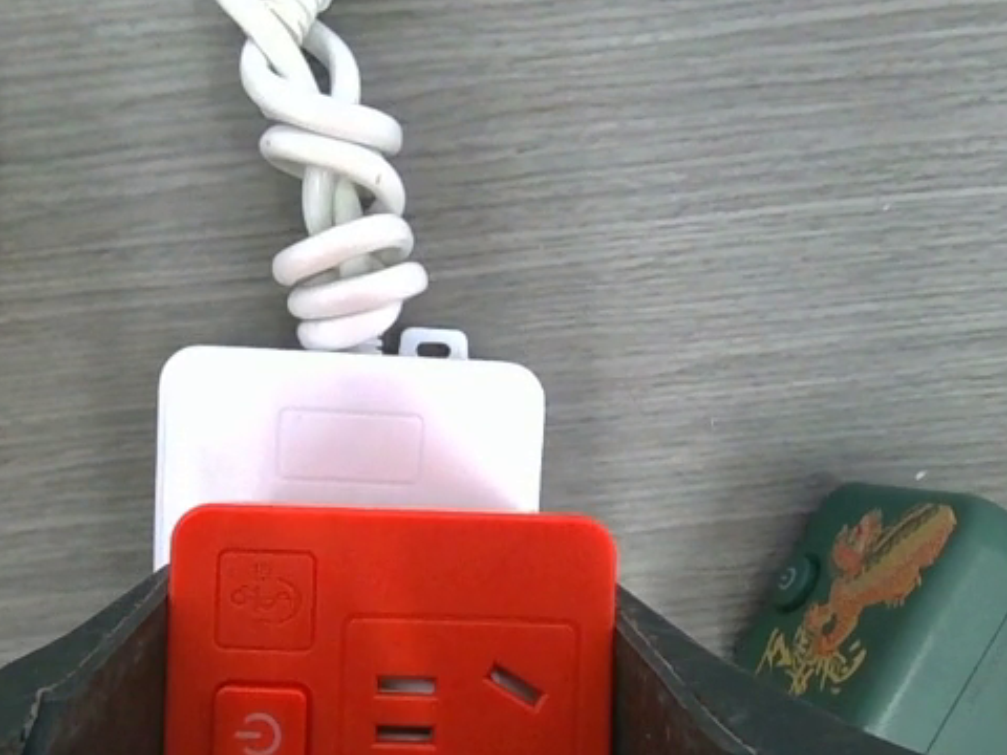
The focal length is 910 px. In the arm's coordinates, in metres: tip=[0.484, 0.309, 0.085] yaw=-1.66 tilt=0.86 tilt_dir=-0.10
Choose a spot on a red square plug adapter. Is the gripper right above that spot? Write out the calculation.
Red square plug adapter: pixel (391, 636)
Spot straight below the gripper: (393, 596)
Offset right in the picture ≈ 0.000 m
Offset up in the picture ≈ -0.001 m
Picture right, in the arm's axes = (cos(yaw), sin(yaw)) = (cos(-1.66), sin(-1.66)) = (-0.089, -0.996)
Picture up, in the arm's axes = (-sin(yaw), cos(yaw)) = (0.996, -0.089)
Move = offset right · picture right + offset up · picture up = 0.000 · (-0.089, -0.996) + (-0.001) · (0.996, -0.089) = (-0.001, 0.000) m
New position = tip + move = (0.484, 0.309) + (-0.001, 0.000) = (0.483, 0.309) m
Length of the move = √((-0.001)² + 0.000²) = 0.001 m
Lined up (within 0.02 m)? 0.001 < 0.02, so yes
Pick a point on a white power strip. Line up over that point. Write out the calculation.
White power strip: pixel (403, 428)
Spot straight below the gripper: (393, 596)
Offset right in the picture ≈ 0.001 m
Offset up in the picture ≈ 0.028 m
Picture right, in the arm's axes = (cos(yaw), sin(yaw)) = (cos(-1.66), sin(-1.66)) = (-0.089, -0.996)
Picture up, in the arm's axes = (-sin(yaw), cos(yaw)) = (0.996, -0.089)
Move = offset right · picture right + offset up · picture up = 0.001 · (-0.089, -0.996) + 0.028 · (0.996, -0.089) = (0.028, -0.003) m
New position = tip + move = (0.484, 0.309) + (0.028, -0.003) = (0.512, 0.306) m
Length of the move = √(0.028² + (-0.003)²) = 0.028 m
Lined up before the move (within 0.02 m)? 0.028 ≥ 0.02, so no
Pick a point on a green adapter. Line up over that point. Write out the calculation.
Green adapter: pixel (947, 628)
Spot straight below the gripper: (393, 596)
Offset right in the picture ≈ 0.100 m
Offset up in the picture ≈ -0.007 m
Picture right, in the arm's axes = (cos(yaw), sin(yaw)) = (cos(-1.66), sin(-1.66)) = (-0.089, -0.996)
Picture up, in the arm's axes = (-sin(yaw), cos(yaw)) = (0.996, -0.089)
Move = offset right · picture right + offset up · picture up = 0.100 · (-0.089, -0.996) + (-0.007) · (0.996, -0.089) = (-0.016, -0.099) m
New position = tip + move = (0.484, 0.309) + (-0.016, -0.099) = (0.468, 0.210) m
Length of the move = √((-0.016)² + (-0.099)²) = 0.100 m
Lined up before the move (within 0.02 m)? 0.100 ≥ 0.02, so no
